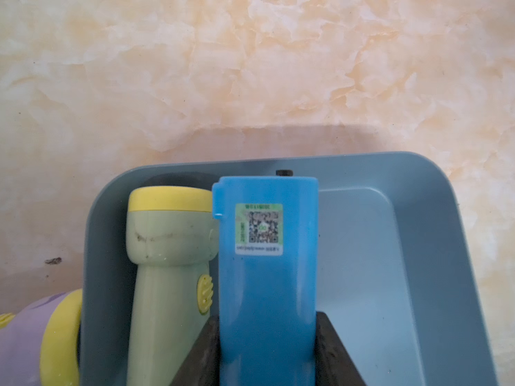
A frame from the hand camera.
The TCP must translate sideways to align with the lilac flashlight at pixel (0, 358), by 10.1cm left.
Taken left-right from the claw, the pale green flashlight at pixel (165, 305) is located 4.0cm left.
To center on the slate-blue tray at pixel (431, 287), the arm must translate right.
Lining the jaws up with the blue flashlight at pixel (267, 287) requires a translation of 0.2cm right and 3.6cm up.
